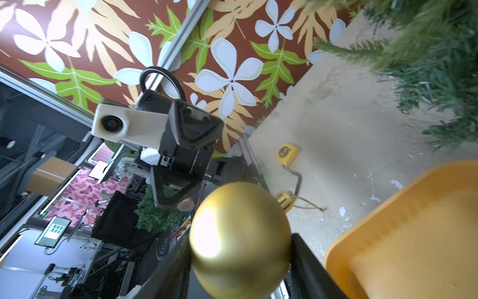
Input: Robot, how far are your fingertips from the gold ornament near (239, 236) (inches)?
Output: 0.8
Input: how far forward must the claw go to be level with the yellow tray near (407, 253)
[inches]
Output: 3.6
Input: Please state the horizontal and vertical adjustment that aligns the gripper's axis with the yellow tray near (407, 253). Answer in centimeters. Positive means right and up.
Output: [24.0, -14.3]
